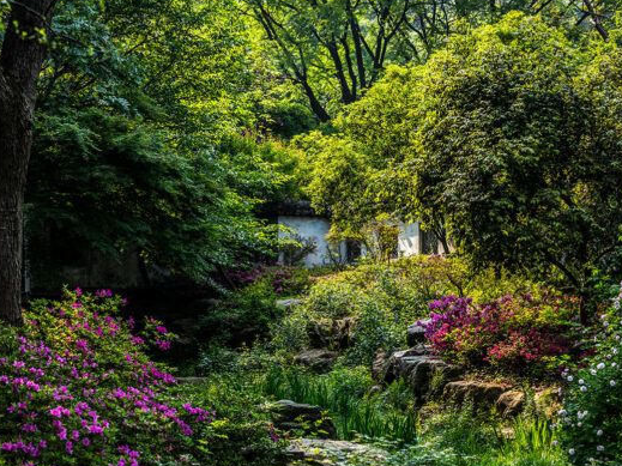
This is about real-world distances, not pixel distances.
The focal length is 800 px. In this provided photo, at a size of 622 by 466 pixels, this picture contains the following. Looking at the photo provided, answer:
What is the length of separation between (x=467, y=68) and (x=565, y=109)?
1.37 metres

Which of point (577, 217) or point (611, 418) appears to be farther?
point (577, 217)

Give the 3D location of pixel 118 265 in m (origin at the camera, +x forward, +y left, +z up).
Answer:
(16.16, 3.90, -0.65)

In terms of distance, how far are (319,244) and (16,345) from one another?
1848cm

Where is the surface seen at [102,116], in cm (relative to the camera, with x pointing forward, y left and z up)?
(1237, 322, 179)

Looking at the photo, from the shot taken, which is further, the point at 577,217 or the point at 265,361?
the point at 265,361

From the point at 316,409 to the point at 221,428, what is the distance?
1746 millimetres

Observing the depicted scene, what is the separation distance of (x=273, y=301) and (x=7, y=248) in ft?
30.8

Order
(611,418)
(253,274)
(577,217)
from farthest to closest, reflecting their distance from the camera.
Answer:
(253,274), (577,217), (611,418)

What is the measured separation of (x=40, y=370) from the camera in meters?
5.73

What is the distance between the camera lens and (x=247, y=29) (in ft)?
61.3

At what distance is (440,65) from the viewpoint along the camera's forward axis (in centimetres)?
1077

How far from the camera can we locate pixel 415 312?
13919 millimetres

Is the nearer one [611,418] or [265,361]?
[611,418]

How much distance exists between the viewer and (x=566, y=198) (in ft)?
30.5

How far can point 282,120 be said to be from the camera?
33301 mm

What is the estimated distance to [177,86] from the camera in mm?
14607

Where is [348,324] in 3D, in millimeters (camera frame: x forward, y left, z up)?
(14005, -657, -1607)

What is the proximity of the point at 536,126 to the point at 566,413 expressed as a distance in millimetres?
4325

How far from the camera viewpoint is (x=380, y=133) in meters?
18.2

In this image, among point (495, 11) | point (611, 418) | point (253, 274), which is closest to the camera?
point (611, 418)

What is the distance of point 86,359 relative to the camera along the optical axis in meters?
6.54

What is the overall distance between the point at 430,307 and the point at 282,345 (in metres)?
3.36
